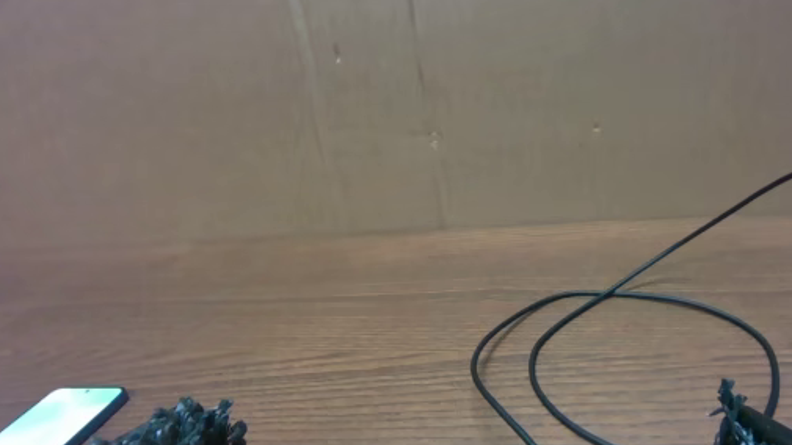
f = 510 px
[request] On the wrist camera, does the arm need to shift up or down to be pointed dead at the phone at pixel (41, 439)?
a: down
b: up
[reply] a
[request] Would the gripper have to move left or right to meet the phone at pixel (41, 439)?
a: left
b: right
[reply] a
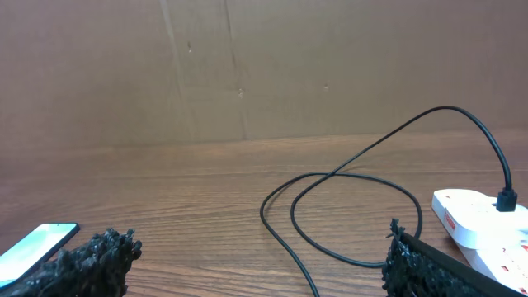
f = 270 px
[request] On the wrist camera, does the arm need to shift up or down to be pointed dead at the phone at pixel (31, 252)?
a: up
b: down
[reply] b
[request] Would the gripper have to move left or right to meet the phone at pixel (31, 252)?
a: right
b: left
[reply] b
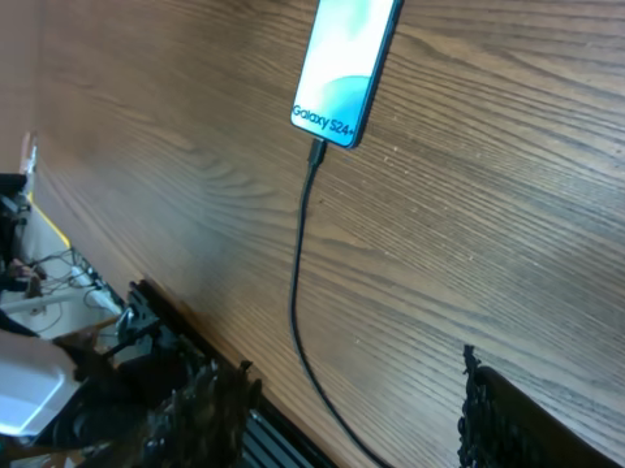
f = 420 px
[request] On the wrist camera, does the arm need to shift up or down to be pointed dead at the phone at pixel (353, 27)?
a: up
b: down
[reply] a
